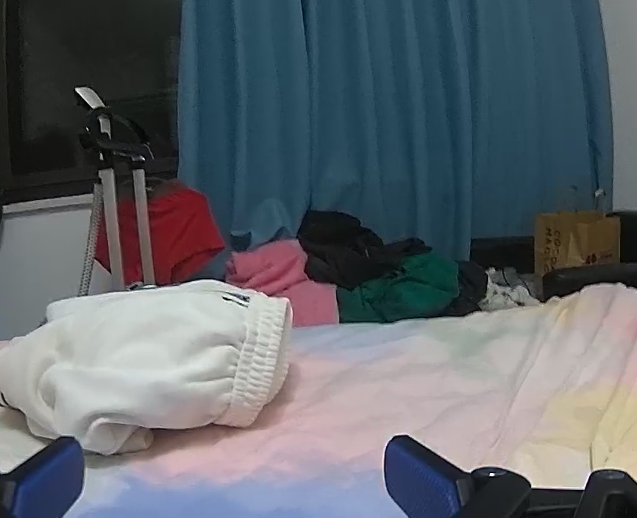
### Camera distance of the white garment at column 146, row 364?
19.0 inches

### Along the viewing direction, how far away is the point at column 394, row 231?
74.6 inches

### If I drew a straight line from the point at column 482, row 362 to the white garment at column 146, row 364, how long would it be?
16.1 inches

